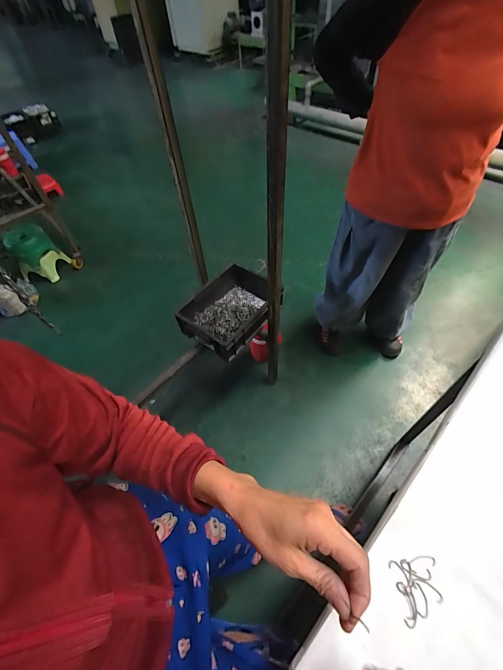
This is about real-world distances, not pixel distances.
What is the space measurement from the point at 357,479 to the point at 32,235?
185.7 cm

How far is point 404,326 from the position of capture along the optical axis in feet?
4.714

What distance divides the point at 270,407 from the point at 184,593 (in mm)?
902

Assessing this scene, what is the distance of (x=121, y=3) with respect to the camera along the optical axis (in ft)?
5.923

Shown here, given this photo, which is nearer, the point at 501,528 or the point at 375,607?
the point at 375,607

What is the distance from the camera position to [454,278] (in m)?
1.691

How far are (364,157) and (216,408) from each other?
1063 mm

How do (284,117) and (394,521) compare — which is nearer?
(394,521)

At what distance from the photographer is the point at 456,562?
1.239ft

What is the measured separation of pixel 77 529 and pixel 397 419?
1268 millimetres

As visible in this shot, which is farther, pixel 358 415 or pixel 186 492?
pixel 358 415

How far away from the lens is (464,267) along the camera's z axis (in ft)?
5.663

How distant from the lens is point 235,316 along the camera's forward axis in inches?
43.84

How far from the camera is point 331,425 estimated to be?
1.259 m

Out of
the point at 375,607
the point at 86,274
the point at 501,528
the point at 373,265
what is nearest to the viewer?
the point at 375,607

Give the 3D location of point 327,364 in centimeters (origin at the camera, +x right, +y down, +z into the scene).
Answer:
(34.4, 13.2, 140.8)

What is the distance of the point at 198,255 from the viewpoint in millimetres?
1094

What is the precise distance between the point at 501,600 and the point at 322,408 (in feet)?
3.070

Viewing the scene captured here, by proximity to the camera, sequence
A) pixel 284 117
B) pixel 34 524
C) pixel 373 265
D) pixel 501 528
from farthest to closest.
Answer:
1. pixel 373 265
2. pixel 284 117
3. pixel 501 528
4. pixel 34 524

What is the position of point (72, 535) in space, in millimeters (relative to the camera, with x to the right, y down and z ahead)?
(-157, 177, 274)

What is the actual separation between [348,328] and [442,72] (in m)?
0.991

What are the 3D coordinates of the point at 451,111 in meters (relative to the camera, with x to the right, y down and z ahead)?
(0.439, -0.491, 0.685)

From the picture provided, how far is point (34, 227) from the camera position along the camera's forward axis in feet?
5.254
